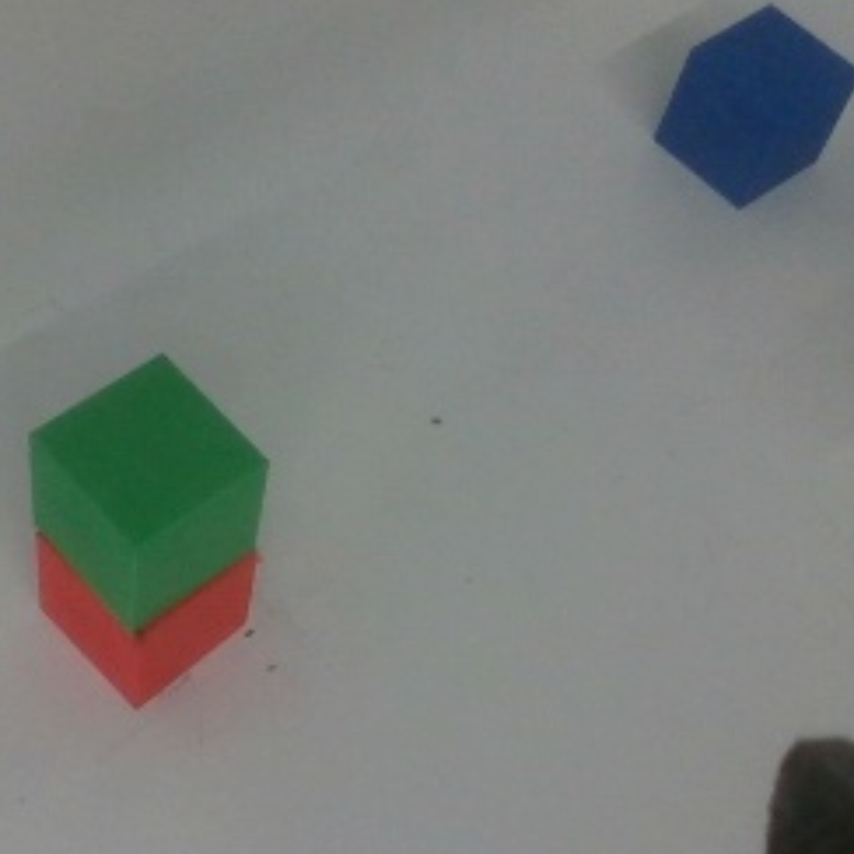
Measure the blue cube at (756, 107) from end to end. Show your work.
Real span ≈ 6.7 cm
Opposite edges: (690, 57), (816, 152)
Span in the image = √((816 - 690)² + (152 - 57)²) = 158 px
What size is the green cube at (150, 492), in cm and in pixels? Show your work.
Real span ≈ 6.6 cm
Opposite edges: (85, 399), (210, 577)
Span in the image = √((210 - 85)² + (577 - 399)²) = 218 px
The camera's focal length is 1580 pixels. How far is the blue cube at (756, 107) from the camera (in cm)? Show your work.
Distance from the camera = focal length × real span / span in the image = 1580 × 6.7 / 158 = 67.0 cm
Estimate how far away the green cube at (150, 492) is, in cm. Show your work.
Distance from the camera = focal length × real span / span in the image = 1580 × 6.6 / 218 = 47.8 cm
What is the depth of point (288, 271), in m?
0.64
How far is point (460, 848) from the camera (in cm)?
50.5
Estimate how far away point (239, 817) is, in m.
0.51
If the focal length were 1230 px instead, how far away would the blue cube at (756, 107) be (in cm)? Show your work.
Distance from the camera = focal length × real span / span in the image = 1230 × 6.7 / 158 = 52.2 cm
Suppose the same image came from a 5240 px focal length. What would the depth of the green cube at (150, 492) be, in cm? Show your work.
Distance from the camera = focal length × real span / span in the image = 5240 × 6.6 / 218 = 158.6 cm
